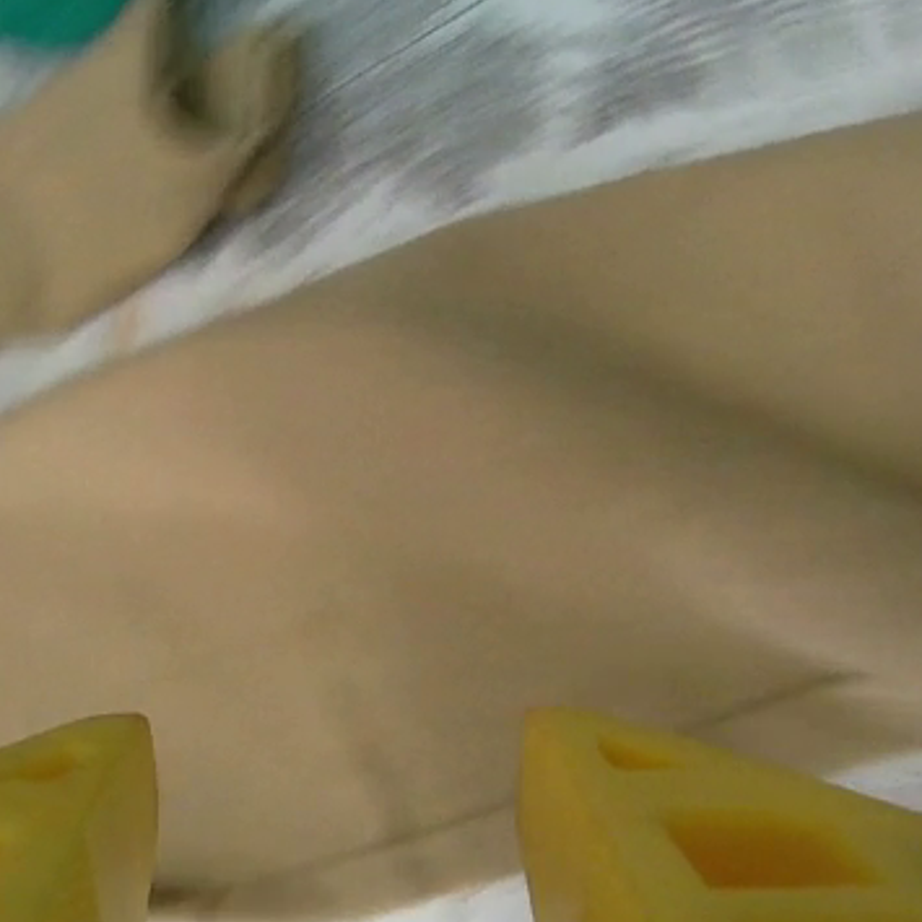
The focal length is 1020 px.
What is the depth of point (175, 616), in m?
0.314
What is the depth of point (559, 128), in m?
0.270
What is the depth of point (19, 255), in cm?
37.6
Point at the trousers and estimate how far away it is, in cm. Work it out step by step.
Pixel: (344, 533)
Opposite edges: (257, 31), (330, 917)
Size in pixels = sqrt((330 - 257)**2 + (917 - 31)**2) = 889 px
Real size ~ 25.3 cm
Distance = focal length * real size / size in pixels = 1020 * 25.3 / 889 = 29.0 cm
